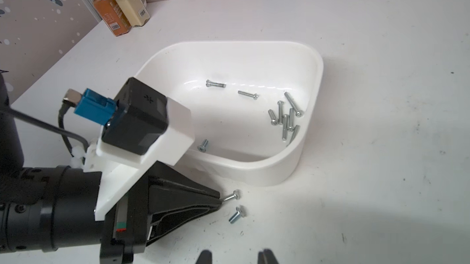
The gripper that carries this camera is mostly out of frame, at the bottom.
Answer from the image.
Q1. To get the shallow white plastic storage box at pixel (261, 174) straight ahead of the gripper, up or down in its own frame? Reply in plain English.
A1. To aim directly at the shallow white plastic storage box at pixel (261, 174), the end effector must shift, in its own frame, down.

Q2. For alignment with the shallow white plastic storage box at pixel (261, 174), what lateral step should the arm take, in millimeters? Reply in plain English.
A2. The lateral offset of the shallow white plastic storage box at pixel (261, 174) from the gripper fingertips is 26 millimeters right.

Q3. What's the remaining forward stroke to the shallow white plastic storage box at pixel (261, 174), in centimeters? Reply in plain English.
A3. Along the tool axis, the shallow white plastic storage box at pixel (261, 174) sits beyond the tool tip by 10.4 centimeters.

